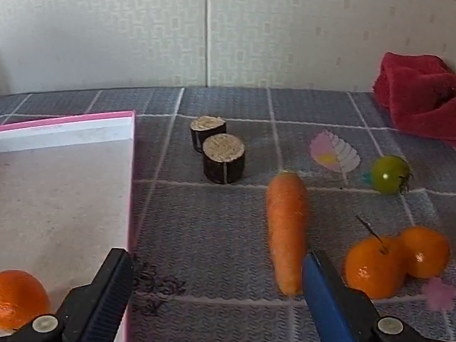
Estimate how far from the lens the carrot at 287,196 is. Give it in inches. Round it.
~9 in
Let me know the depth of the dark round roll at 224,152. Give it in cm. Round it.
~27 cm
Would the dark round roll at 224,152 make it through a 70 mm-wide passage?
yes
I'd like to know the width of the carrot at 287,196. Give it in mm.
~24 mm
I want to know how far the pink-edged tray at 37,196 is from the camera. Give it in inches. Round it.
~10 in
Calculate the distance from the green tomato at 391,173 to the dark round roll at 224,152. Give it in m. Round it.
~0.13 m
